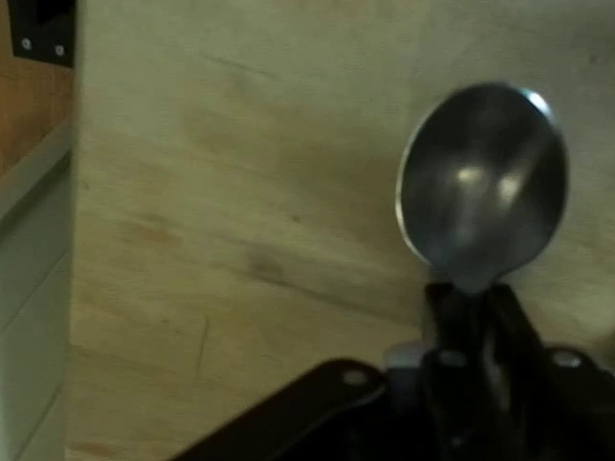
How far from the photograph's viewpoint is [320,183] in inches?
6.19

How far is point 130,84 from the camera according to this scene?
151 millimetres

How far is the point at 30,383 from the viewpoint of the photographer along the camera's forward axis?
0.68 meters

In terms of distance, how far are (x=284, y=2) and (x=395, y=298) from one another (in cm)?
7.5

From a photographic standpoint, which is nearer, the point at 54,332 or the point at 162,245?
the point at 162,245

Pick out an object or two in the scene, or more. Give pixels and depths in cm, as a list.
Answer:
- silver spoon (484, 184): 14.8 cm

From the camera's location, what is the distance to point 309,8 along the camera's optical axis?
0.449 ft

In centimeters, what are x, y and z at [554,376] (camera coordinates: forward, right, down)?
(12.0, 4.4, 2.6)

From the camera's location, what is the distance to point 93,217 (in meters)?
0.17

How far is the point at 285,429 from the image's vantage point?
0.10 meters

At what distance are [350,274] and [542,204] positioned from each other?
49mm

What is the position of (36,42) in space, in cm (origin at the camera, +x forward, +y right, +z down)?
(82.6, -31.1, -21.6)

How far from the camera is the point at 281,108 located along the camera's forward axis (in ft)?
0.49

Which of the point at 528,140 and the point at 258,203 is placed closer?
the point at 528,140

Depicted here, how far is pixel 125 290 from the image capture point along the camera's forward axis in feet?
0.60

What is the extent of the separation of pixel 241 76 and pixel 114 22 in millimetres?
27

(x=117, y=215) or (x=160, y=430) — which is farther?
(x=160, y=430)

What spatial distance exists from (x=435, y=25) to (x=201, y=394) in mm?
122
